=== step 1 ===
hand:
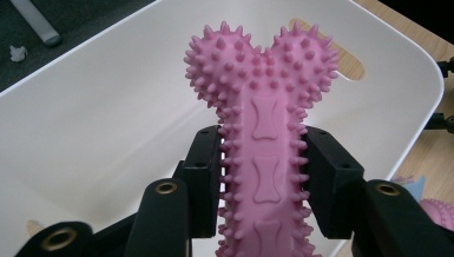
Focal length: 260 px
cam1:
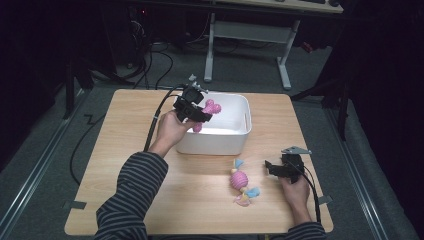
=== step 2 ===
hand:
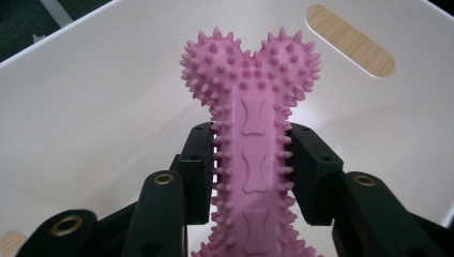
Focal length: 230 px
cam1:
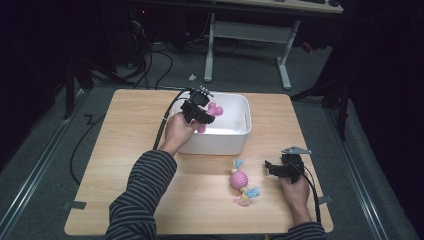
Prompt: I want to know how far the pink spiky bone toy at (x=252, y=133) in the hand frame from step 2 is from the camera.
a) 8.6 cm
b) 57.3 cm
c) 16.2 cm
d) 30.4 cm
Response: a) 8.6 cm

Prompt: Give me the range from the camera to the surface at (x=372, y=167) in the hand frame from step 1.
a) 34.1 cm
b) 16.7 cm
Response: b) 16.7 cm

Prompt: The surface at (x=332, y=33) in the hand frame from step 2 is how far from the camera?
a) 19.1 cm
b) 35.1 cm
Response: a) 19.1 cm

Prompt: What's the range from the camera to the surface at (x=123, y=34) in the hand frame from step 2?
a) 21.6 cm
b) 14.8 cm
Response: b) 14.8 cm

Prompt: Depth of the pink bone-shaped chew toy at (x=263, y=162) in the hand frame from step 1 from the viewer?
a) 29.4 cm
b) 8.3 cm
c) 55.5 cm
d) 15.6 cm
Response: b) 8.3 cm

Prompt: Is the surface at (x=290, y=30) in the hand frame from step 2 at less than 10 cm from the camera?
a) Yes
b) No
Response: b) No

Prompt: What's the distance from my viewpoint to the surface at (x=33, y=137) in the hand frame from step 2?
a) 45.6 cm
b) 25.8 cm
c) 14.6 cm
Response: c) 14.6 cm

